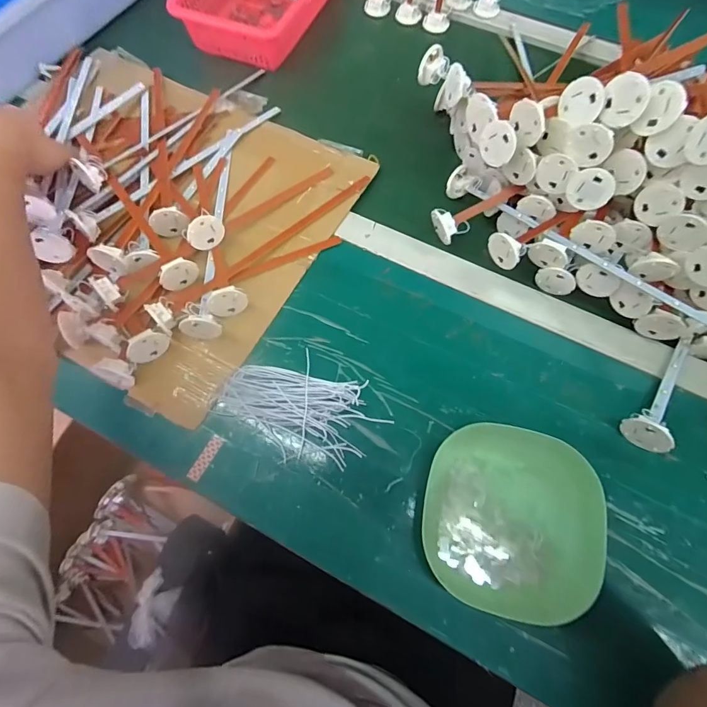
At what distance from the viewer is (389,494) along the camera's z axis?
347 mm

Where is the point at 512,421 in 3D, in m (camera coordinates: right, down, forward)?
(0.152, 0.065, 0.369)

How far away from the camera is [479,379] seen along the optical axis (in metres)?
0.384

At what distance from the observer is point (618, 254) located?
407 millimetres

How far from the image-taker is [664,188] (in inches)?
13.96

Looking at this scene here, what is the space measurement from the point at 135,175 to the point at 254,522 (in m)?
0.415

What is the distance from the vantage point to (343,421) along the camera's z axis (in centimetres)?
36.9

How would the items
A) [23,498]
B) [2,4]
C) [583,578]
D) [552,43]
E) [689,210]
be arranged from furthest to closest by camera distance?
[552,43], [2,4], [689,210], [583,578], [23,498]

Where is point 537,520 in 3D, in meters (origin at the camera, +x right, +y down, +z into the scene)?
(0.158, 0.144, 0.334)

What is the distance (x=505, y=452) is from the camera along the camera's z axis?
354 millimetres

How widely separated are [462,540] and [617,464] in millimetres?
160

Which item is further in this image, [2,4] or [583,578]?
[2,4]

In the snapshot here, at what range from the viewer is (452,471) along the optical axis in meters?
0.350

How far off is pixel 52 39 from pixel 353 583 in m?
0.771

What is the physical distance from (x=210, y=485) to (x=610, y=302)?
43.4 cm

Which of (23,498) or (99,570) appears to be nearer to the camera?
(23,498)

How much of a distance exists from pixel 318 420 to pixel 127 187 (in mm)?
354

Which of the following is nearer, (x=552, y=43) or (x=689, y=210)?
(x=689, y=210)

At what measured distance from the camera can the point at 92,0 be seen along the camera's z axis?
546 millimetres

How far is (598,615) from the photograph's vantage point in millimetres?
315

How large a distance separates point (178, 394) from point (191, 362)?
3.4 cm

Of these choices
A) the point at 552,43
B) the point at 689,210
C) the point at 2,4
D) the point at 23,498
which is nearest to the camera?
the point at 23,498

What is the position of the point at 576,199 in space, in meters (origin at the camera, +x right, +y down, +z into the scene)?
(0.215, -0.149, 0.373)
